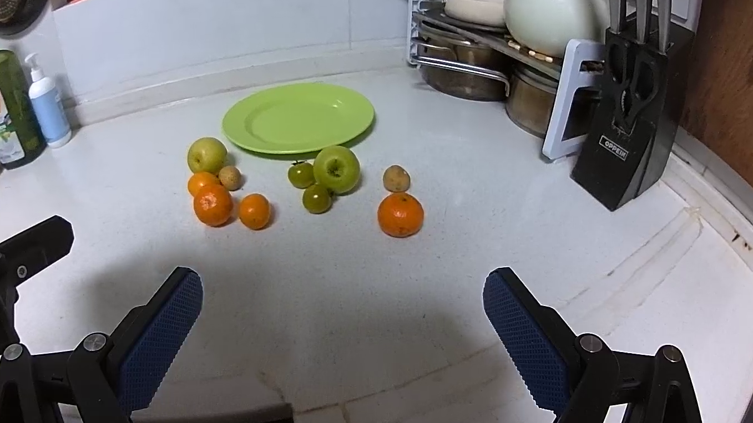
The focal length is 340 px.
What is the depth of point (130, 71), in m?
0.548
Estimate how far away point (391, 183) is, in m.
0.358
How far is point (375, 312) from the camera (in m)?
0.246
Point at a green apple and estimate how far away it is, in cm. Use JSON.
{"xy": [337, 167], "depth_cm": 34.7}
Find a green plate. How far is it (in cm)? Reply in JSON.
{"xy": [293, 117], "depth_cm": 50.8}
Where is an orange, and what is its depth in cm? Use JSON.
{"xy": [401, 215], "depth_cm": 29.8}
